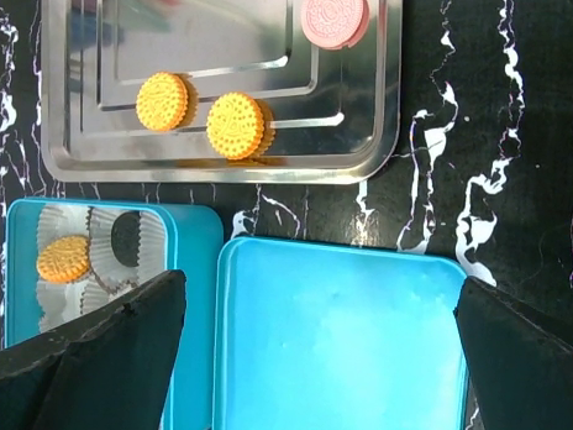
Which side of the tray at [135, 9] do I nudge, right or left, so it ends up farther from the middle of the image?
Right.
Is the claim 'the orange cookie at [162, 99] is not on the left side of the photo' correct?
No.
